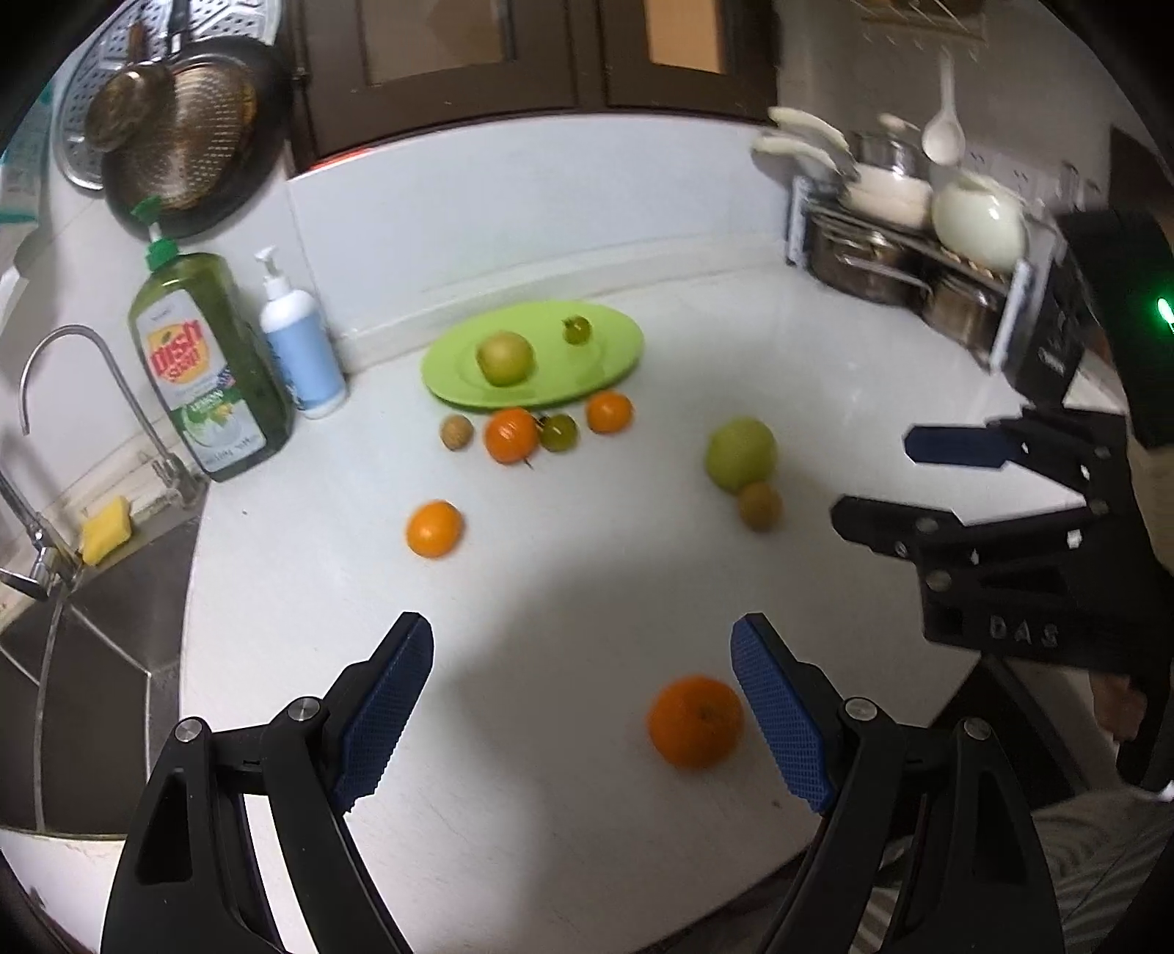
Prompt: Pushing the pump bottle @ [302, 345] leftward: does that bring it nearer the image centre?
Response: no

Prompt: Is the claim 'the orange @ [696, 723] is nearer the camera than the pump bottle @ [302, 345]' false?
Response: no

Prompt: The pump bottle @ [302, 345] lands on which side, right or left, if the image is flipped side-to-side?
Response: right

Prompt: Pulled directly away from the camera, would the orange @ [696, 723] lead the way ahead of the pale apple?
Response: no

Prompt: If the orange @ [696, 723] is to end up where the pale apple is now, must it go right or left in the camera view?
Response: left

